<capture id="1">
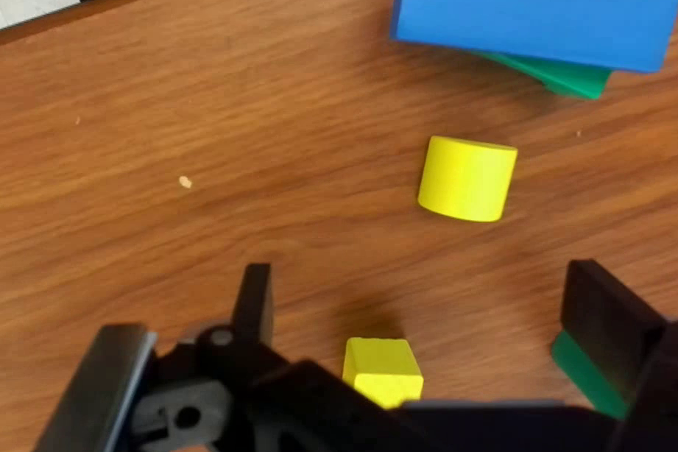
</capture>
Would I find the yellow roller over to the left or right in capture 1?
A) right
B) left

A) right

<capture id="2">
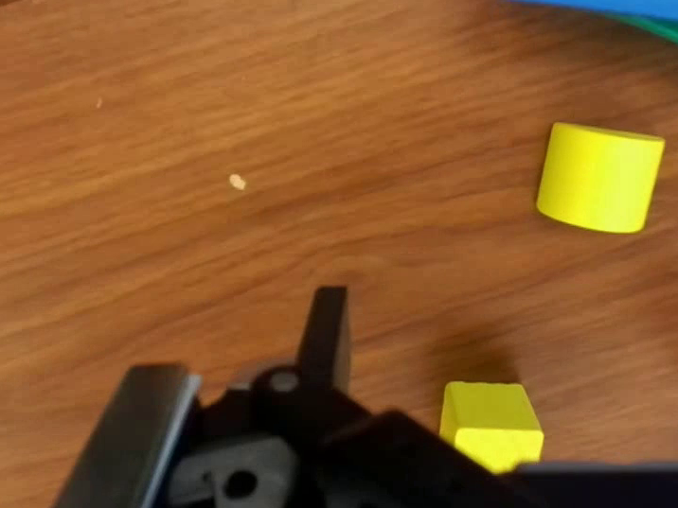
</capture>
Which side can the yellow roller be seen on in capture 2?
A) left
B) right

B) right

